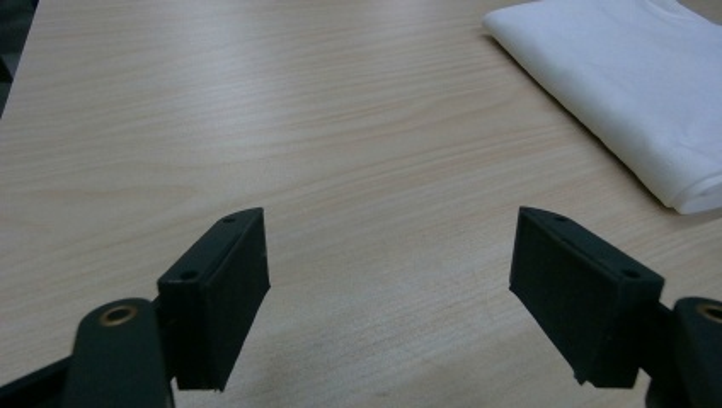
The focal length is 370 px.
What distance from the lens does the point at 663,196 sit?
0.554 ft

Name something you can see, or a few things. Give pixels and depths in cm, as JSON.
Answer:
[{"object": "cloth", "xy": [629, 84], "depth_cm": 20.8}]

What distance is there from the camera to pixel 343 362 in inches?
4.72

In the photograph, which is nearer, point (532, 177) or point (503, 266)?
point (503, 266)

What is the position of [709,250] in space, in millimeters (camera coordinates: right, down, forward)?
(152, 20, 160)

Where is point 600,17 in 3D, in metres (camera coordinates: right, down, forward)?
(0.170, -0.133, 0.260)

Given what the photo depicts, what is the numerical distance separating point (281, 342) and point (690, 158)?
19.2cm

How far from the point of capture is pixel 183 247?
0.144 metres

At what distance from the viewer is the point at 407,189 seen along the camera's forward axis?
0.172 metres

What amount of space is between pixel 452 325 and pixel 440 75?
16.8 centimetres

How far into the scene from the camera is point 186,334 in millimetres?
68

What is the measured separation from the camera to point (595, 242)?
7.9 cm

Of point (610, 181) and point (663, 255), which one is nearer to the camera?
point (663, 255)

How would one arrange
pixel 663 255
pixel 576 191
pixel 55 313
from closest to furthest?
pixel 55 313, pixel 663 255, pixel 576 191

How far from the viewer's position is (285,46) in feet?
0.818

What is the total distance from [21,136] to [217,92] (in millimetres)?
93

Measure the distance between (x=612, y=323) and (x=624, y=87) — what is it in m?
0.192

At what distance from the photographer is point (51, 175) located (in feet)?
0.532
